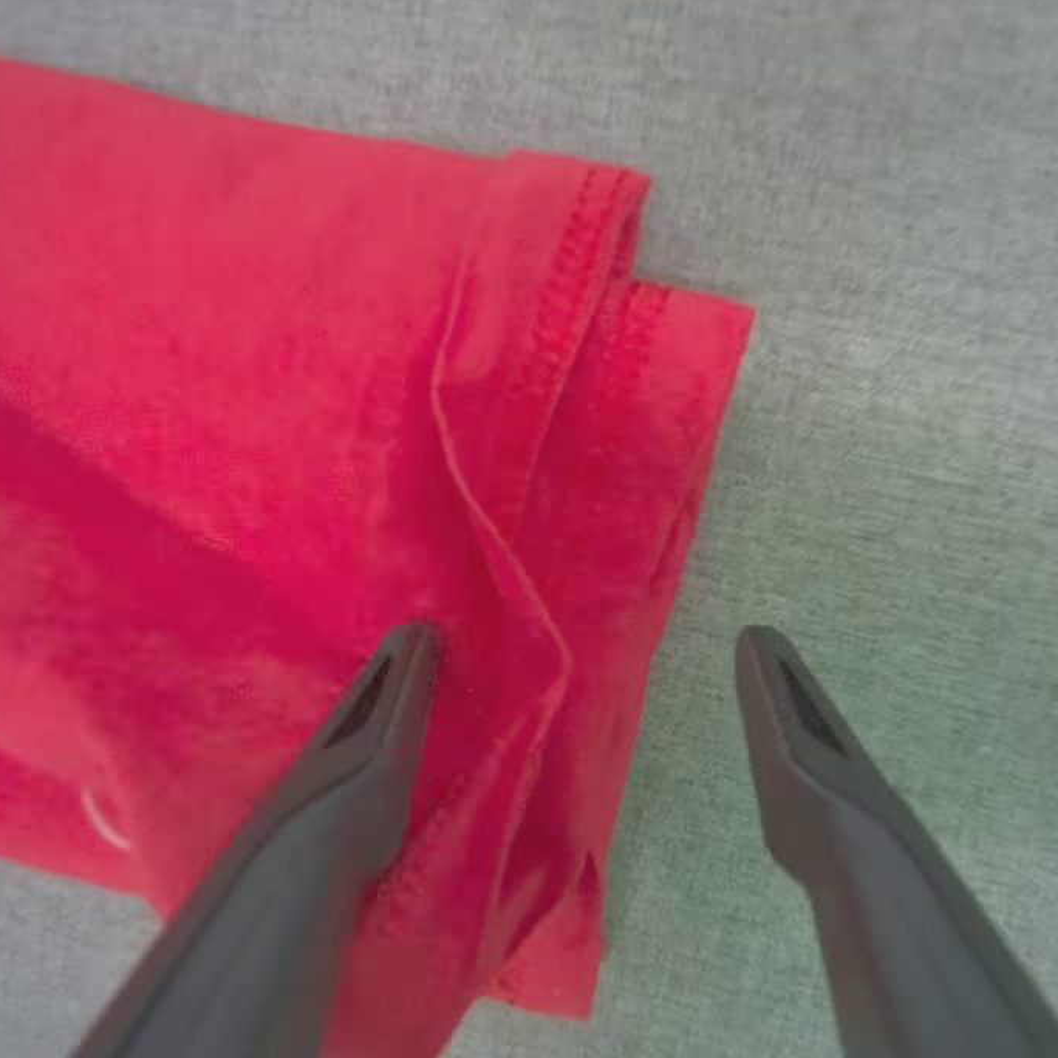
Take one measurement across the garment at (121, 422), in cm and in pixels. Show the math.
Actual size ≈ 13.6 cm
Edges: (45, 868), (177, 103)
Size in the image = sqrt((177 - 45)^2 + (868 - 103)^2) = 776 px
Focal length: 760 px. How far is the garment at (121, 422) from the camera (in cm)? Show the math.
Distance = focal length * actual size / size in the image = 760 * 13.6 / 776 = 13.3 cm
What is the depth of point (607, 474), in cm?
11.5
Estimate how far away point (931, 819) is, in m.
0.123
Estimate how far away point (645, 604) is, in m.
0.118
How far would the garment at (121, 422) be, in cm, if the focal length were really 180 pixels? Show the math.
Distance = focal length * actual size / size in the image = 180 * 13.6 / 776 = 3.2 cm
